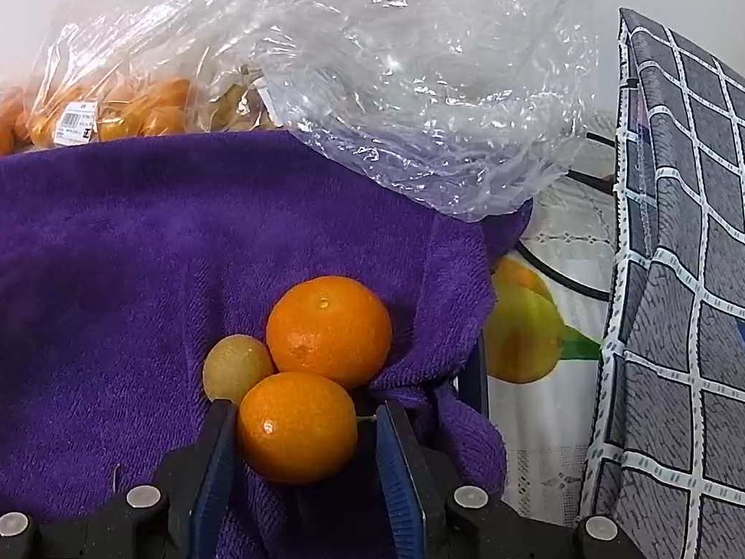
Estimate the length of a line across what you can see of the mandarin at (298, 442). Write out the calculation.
Actual size ≈ 3.0 cm
Endpoints: (298, 371), (298, 484)
Apparent size = 484 − 371 = 113 px
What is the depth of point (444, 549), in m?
0.07
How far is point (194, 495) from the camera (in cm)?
7.7
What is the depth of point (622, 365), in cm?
12.5
